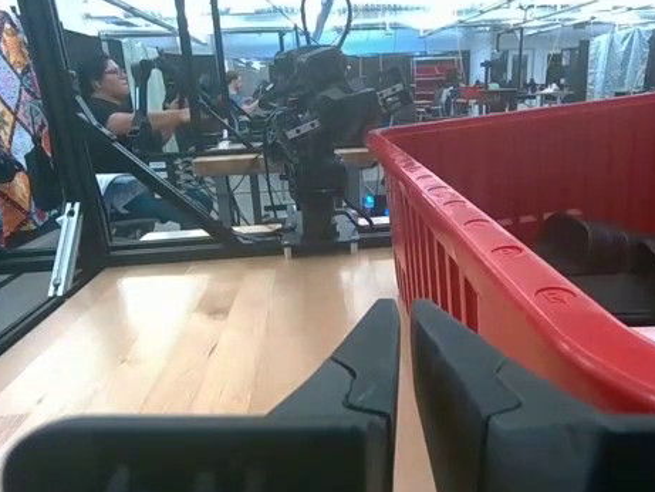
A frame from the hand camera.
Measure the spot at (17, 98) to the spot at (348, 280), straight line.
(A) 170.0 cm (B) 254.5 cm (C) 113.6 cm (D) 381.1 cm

(D)

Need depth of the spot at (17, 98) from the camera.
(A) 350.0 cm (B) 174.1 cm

(A)

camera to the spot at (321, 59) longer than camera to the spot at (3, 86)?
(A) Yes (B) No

(B)

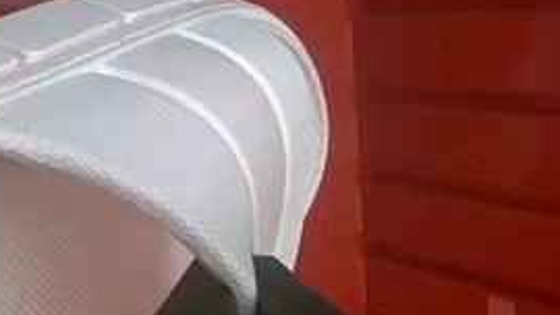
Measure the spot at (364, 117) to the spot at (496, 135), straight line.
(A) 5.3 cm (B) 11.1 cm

(A)

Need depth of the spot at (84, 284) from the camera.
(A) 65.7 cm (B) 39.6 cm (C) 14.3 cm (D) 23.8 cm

(C)

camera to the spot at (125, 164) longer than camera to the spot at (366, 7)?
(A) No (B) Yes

(A)

